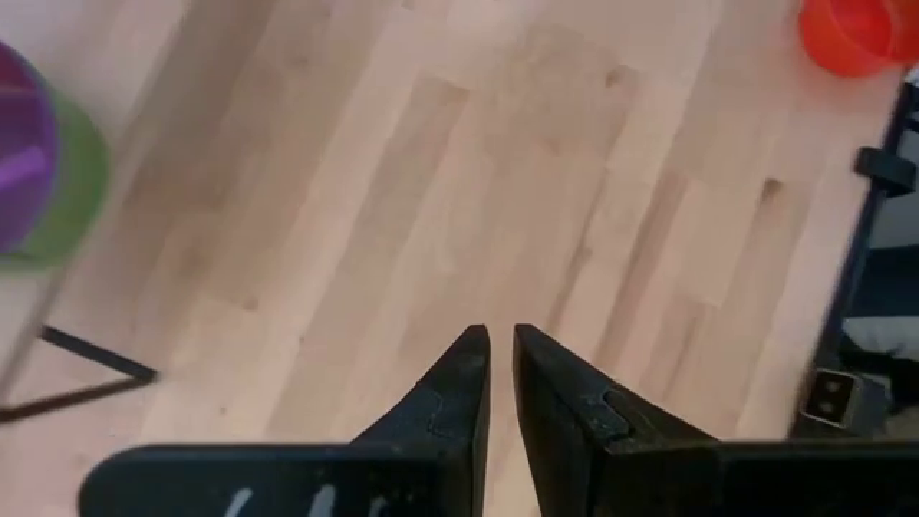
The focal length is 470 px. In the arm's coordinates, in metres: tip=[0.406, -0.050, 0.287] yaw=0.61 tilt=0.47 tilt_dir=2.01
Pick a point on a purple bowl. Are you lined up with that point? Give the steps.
Purple bowl: pixel (26, 114)
Going straight down, the gripper lands at: (447, 325)
Offset right in the picture: about -0.202 m
Offset up in the picture: about 0.100 m
Picture right, in the arm's axes = (cos(yaw), sin(yaw)) = (cos(0.61), sin(0.61)) = (0.820, 0.573)
Picture up, in the arm's axes = (-sin(yaw), cos(yaw)) = (-0.573, 0.820)
Move = offset right * picture right + offset up * picture up = -0.202 * (0.820, 0.573) + 0.100 * (-0.573, 0.820) = (-0.223, -0.034) m
Target = tip + move = (0.406, -0.050) + (-0.223, -0.034) = (0.183, -0.084) m
Distance to move = sqrt((-0.223)^2 + (-0.034)^2) = 0.226 m
Lined up (within 0.02 m)? 0.226 >= 0.02, so no
